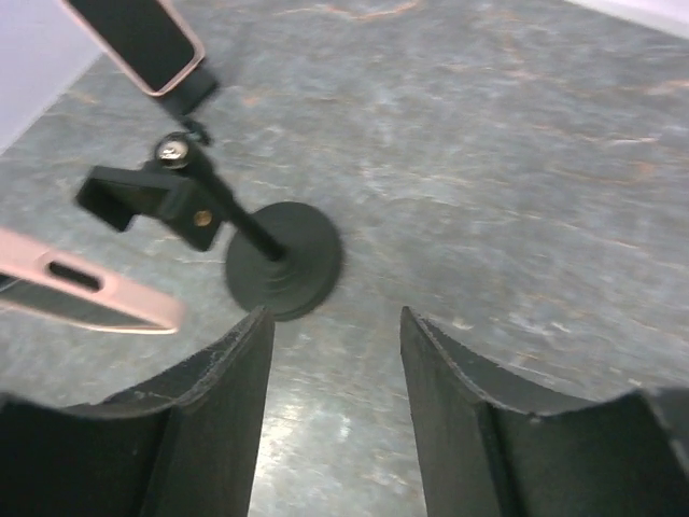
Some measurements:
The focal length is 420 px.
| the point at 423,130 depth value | 403 mm |
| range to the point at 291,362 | 354 mm |
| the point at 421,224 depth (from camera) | 370 mm |
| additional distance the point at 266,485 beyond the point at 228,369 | 233 mm |
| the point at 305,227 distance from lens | 381 mm |
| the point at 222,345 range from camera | 107 mm |
